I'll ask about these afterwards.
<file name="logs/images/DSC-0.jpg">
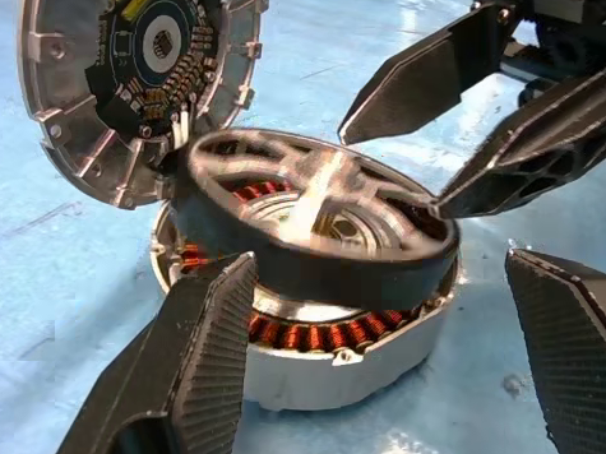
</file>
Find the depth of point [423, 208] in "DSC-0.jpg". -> Roughly 6.2 inches
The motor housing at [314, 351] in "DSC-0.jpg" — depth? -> Roughly 5.0 inches
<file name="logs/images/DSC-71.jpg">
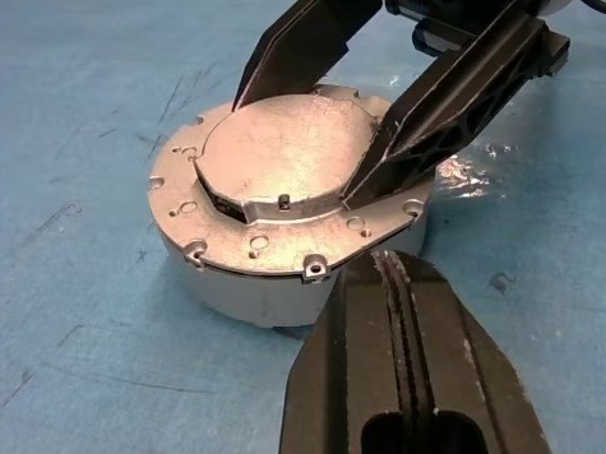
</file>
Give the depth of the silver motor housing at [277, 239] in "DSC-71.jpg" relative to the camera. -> Roughly 5.7 inches
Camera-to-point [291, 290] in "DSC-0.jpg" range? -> Roughly 5.0 inches
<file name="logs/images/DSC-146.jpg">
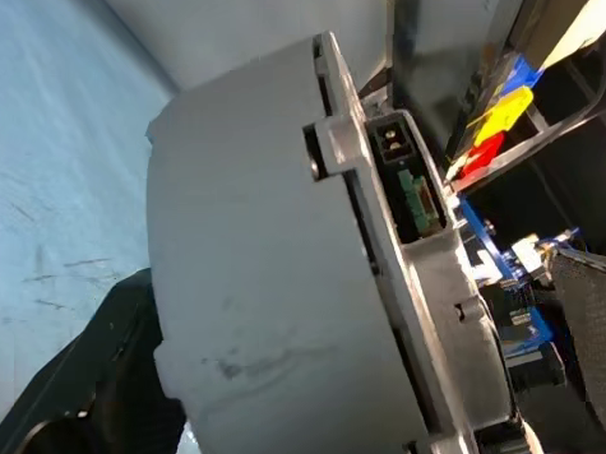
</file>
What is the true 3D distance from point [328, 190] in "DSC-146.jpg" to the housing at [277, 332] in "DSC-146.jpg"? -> Roughly 0.8 inches
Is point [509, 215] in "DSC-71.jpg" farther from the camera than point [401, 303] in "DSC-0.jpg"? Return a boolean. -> True
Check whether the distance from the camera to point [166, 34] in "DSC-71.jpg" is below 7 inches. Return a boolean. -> False
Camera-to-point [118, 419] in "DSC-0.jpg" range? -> Roughly 2.4 inches
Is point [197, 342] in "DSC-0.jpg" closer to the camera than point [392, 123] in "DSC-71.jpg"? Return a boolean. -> True
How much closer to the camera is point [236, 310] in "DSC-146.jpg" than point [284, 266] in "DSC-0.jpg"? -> 2.3 inches
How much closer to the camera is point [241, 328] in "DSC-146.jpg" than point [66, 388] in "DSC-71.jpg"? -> 4.0 inches
